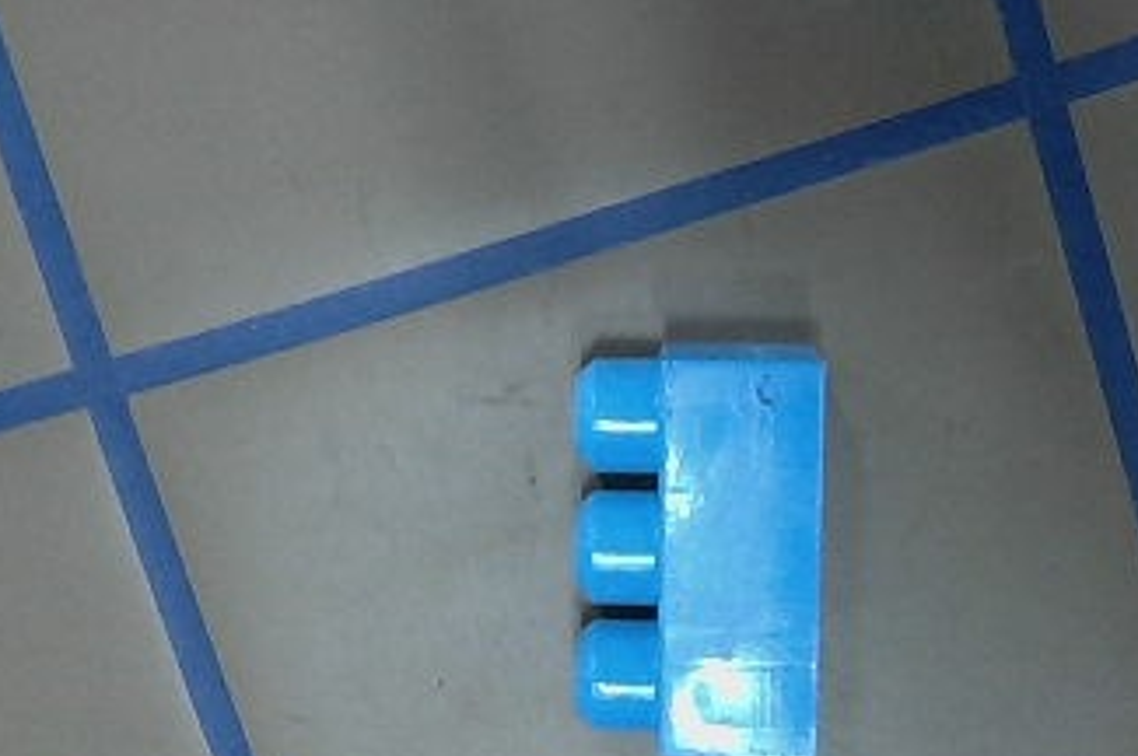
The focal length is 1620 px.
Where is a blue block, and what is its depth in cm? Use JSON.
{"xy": [712, 544], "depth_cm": 37.2}
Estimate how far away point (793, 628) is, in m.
0.374
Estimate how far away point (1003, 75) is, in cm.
38.7
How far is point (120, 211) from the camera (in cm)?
39.2
